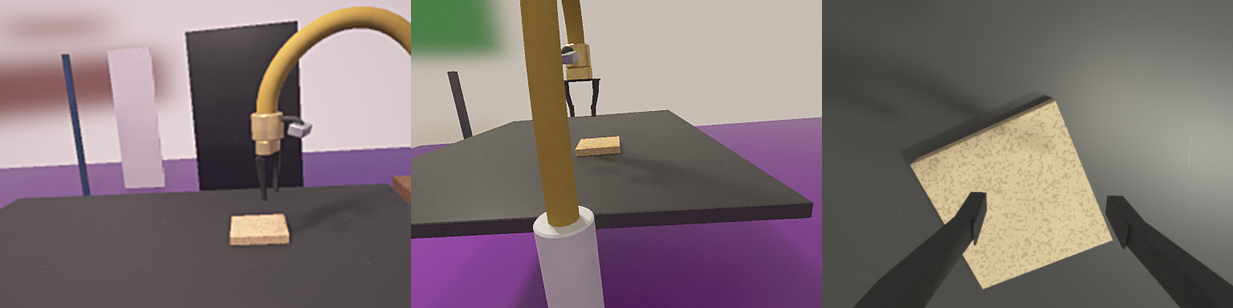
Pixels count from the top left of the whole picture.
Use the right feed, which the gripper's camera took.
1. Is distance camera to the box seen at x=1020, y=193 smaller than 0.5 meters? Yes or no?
yes
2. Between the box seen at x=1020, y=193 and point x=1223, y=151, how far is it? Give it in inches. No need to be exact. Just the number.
8
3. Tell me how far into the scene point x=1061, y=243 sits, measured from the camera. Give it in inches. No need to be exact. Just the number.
11
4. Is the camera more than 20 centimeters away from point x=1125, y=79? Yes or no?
yes
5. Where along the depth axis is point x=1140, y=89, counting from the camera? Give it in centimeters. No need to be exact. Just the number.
26
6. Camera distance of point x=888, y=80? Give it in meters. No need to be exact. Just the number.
0.26
